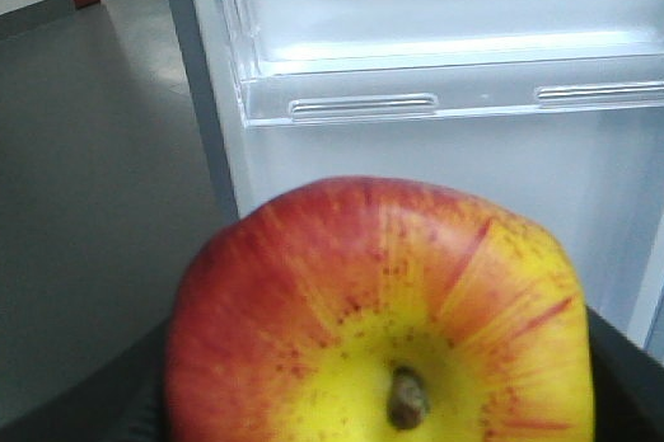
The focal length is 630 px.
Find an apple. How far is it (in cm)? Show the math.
Position in the image: (377, 344)
Edge pixels: (168, 342), (588, 342)
Span in pixels = 588 − 168 = 420 px
Actual span ≈ 5.8 cm
Distance from the camera = focal length × actual span ÷ span in pixels = 630 × 5.8 ÷ 420 = 8.7 cm
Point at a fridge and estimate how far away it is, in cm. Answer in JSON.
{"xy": [578, 64], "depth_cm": 39.9}
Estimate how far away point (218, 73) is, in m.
0.378
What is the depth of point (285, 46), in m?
0.393
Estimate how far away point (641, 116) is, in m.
0.460
